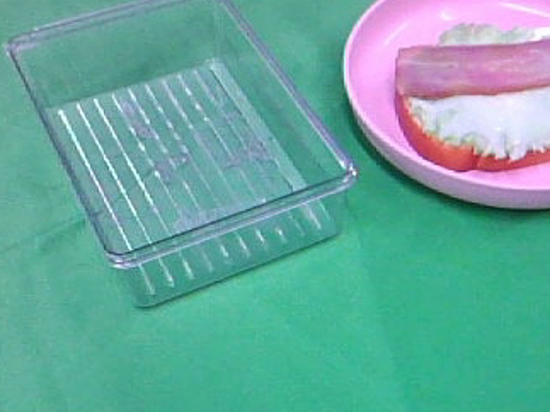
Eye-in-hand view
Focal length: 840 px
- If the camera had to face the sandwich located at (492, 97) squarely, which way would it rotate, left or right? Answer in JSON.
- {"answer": "right"}
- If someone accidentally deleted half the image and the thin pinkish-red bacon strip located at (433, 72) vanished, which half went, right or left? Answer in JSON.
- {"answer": "right"}
